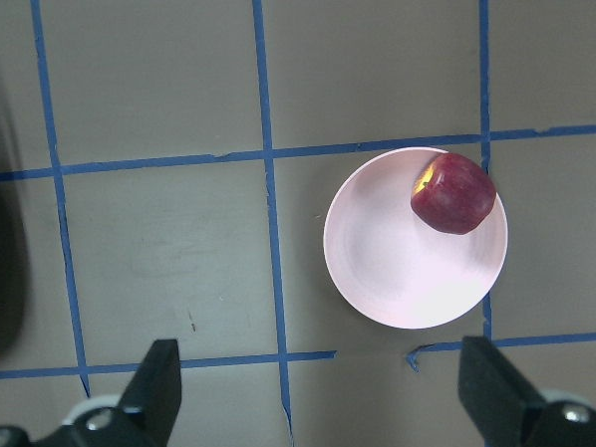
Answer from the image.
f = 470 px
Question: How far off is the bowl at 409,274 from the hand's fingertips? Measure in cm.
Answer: 38.9 cm

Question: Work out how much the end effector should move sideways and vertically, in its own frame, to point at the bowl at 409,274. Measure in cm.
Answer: right 12.0 cm; down 7.8 cm

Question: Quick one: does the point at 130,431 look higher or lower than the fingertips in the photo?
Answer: lower

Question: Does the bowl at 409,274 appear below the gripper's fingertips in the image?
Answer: no

